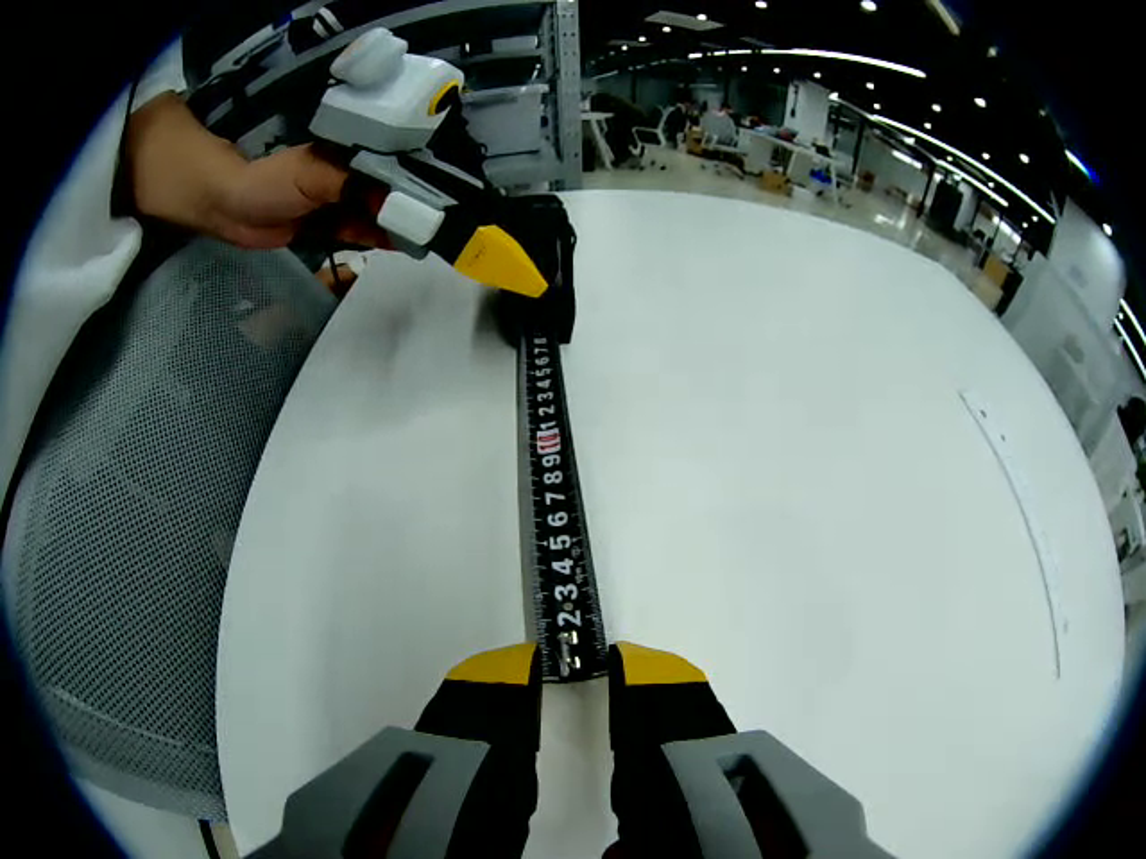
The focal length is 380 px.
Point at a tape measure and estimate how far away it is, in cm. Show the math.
Position in the image: (555, 532)
Endpoints: (521, 511), (581, 501)
Size in the image = sqrt((581 - 521)^2 + (511 - 501)^2) = 61 px
Actual size: about 2.6 cm
Depth = focal length * actual size / size in the image = 380 * 2.6 / 61 = 16.2 cm
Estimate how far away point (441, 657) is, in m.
0.129
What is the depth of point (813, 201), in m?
2.716
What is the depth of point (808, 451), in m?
0.180
